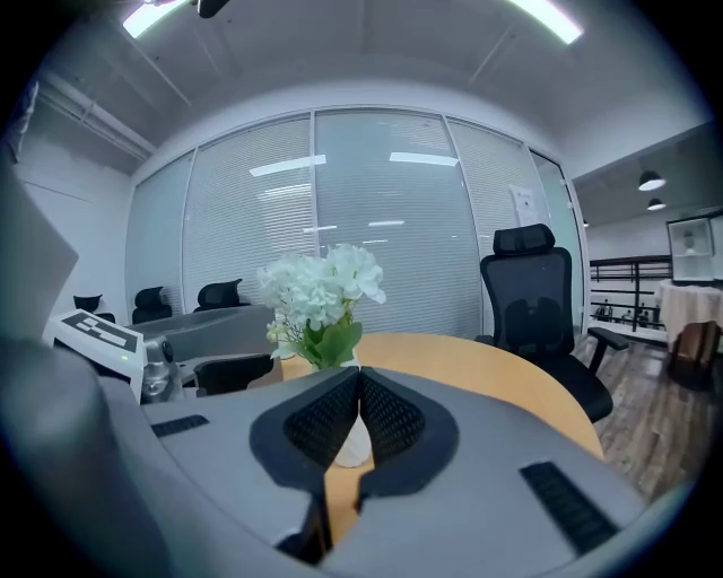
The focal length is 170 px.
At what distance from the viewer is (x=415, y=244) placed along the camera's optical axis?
1033mm

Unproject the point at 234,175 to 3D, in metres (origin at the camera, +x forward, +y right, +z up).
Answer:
(0.941, -0.938, 0.795)

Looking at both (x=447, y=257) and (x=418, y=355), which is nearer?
(x=418, y=355)

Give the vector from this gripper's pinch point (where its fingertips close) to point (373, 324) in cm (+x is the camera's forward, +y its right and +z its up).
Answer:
(91.5, 7.2, -19.5)

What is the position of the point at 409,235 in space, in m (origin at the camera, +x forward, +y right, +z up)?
(1.030, 0.295, 0.308)

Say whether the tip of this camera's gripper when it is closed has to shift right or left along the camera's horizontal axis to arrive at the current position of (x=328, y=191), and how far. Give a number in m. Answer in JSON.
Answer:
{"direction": "left", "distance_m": 0.213}

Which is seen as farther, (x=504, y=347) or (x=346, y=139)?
(x=346, y=139)

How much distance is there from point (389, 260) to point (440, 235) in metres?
0.389

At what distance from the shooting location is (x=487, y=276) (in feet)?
2.689

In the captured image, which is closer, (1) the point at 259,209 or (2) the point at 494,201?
(1) the point at 259,209

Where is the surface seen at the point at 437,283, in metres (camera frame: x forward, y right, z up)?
(1.046, 0.484, 0.001)

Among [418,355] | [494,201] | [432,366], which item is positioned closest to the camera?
[432,366]

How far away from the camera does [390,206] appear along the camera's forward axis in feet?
3.347

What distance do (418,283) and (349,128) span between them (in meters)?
1.240

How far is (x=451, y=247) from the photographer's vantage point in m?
1.048

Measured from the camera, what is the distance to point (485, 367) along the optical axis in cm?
37.5

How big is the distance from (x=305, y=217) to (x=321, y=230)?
136mm

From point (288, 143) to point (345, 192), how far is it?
60.9cm

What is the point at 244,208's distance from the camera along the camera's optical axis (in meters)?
0.954

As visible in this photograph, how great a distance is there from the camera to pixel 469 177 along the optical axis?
1.052m

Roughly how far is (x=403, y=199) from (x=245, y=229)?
1053 mm

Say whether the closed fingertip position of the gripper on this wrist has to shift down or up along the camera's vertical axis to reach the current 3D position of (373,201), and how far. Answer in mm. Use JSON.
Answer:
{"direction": "up", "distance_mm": 577}

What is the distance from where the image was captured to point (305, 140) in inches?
38.43

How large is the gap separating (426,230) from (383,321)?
640mm

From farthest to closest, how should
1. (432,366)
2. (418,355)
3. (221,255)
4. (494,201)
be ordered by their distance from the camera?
1. (494,201)
2. (221,255)
3. (418,355)
4. (432,366)

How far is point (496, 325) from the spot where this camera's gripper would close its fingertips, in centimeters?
96.7

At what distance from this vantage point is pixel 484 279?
83.5 centimetres
